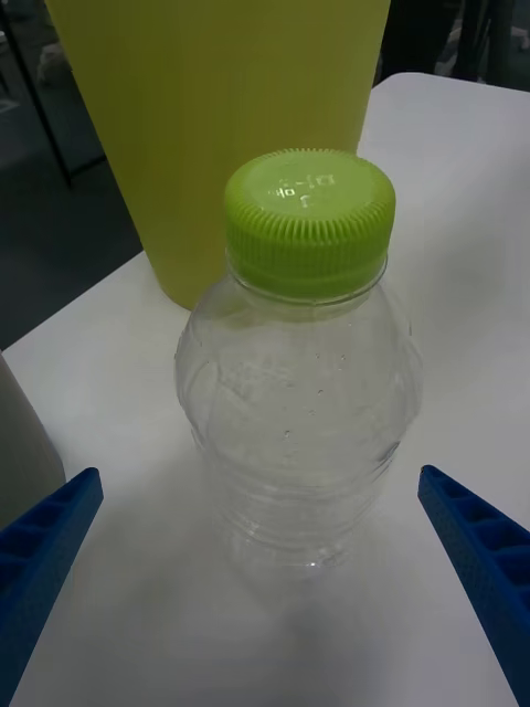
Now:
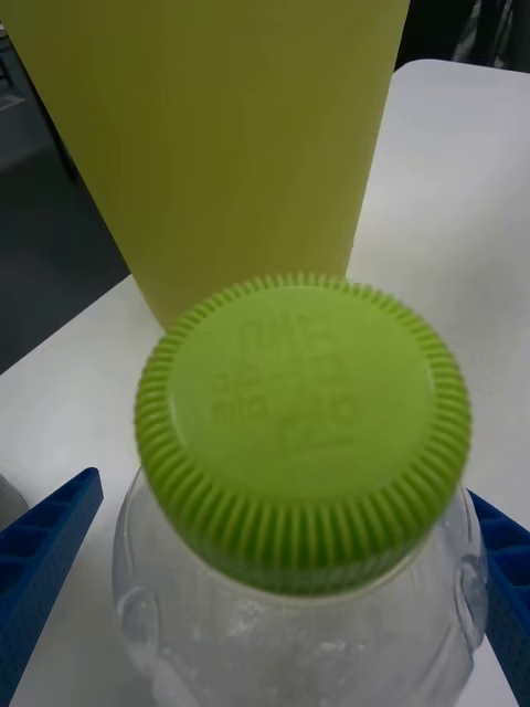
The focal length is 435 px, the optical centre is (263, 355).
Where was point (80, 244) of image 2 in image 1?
[74, 245]
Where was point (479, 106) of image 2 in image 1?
[455, 116]
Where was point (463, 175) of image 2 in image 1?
[438, 175]
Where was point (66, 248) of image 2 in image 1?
[60, 248]
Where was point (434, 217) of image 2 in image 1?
[411, 211]
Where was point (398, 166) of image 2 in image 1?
[379, 166]
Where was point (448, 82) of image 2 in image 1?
[428, 93]
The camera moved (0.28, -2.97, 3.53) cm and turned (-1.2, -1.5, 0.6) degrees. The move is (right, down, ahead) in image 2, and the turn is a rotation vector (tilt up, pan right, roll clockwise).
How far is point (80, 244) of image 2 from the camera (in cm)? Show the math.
Same point in image 1: (74, 245)
Lens distortion: small
Corrected for the turn = (74, 245) rotated by (1.2, 1.5, -0.6) degrees = (85, 238)
Disparity in y = 238 - 244 = -6 px, too small to triangulate
Depth by eye ~ 156.4 cm
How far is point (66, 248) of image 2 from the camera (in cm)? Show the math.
Same point in image 1: (60, 248)
Lens distortion: small
Corrected for the turn = (60, 248) rotated by (1.2, 1.5, -0.6) degrees = (72, 242)
Disparity in x = 72 - 66 = 6 px, too small to triangulate
Depth by eye ~ 155.2 cm
